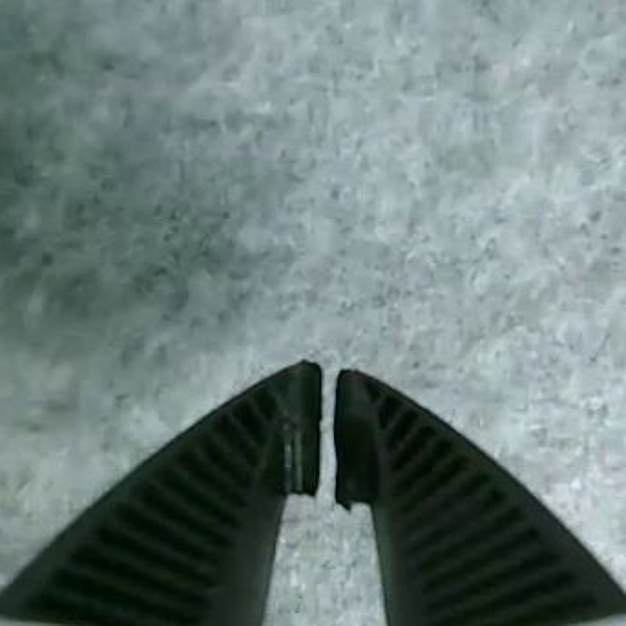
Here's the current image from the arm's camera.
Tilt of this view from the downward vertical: 12 degrees
